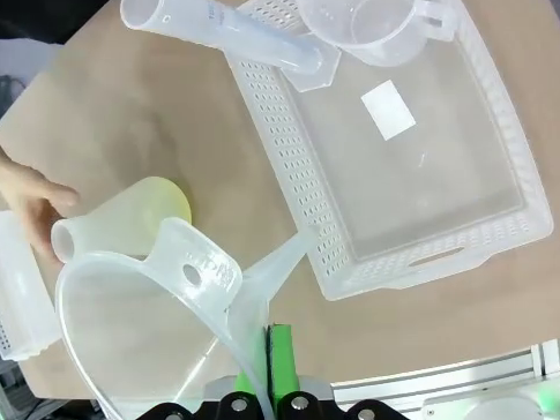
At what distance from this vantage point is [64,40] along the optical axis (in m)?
0.59

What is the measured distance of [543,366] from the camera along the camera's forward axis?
47.4cm

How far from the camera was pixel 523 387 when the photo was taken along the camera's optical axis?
480mm

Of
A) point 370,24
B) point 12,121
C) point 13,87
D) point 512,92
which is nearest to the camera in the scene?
point 512,92

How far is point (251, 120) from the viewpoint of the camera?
0.47 metres

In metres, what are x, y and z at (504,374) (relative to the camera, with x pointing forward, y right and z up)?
(0.500, 0.321, -0.225)

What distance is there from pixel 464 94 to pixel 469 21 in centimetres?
8.8

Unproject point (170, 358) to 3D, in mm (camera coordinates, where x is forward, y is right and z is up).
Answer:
(157, -44, -60)

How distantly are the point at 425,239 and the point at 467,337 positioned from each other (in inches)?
4.53

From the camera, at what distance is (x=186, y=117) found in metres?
0.50

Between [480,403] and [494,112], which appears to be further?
[480,403]

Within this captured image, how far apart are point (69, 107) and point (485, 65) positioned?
58.7cm

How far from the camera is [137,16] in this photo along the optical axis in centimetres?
21.3

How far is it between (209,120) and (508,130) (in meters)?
0.33

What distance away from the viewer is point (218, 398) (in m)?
0.10

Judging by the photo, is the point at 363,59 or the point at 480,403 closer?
the point at 363,59

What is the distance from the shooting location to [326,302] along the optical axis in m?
0.46

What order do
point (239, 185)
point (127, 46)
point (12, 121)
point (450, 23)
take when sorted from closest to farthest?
1. point (450, 23)
2. point (239, 185)
3. point (127, 46)
4. point (12, 121)

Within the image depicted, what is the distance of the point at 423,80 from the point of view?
0.38 metres

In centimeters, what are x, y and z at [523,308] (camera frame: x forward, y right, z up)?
(36.4, 24.8, -9.4)

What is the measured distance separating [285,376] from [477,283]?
1.111 feet

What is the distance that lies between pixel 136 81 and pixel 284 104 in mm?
232

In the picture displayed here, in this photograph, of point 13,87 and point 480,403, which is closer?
point 480,403
